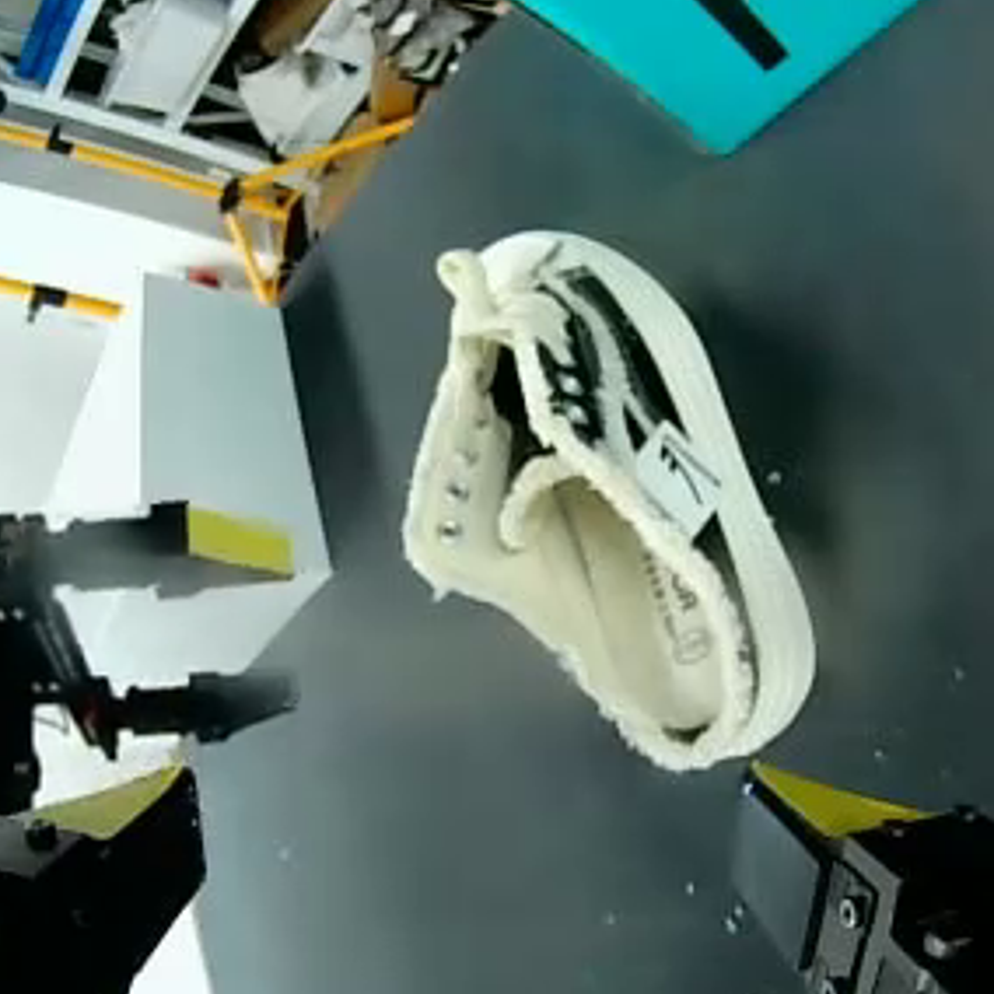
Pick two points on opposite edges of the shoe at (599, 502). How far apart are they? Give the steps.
True size ~ 12.4 cm
Opposite edges: (422, 575), (736, 447)
Apparent size = sqrt((736 - 422)**2 + (575 - 447)**2) = 339 px
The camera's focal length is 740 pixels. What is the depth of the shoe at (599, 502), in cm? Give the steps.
Depth = focal length * true size / apparent size = 740 * 12.4 / 339 = 27.1 cm
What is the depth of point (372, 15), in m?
1.524
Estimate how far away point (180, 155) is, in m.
2.074
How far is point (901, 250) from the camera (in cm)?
23.8
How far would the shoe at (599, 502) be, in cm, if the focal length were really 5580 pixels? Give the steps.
Depth = focal length * true size / apparent size = 5580 * 12.4 / 339 = 204.1 cm
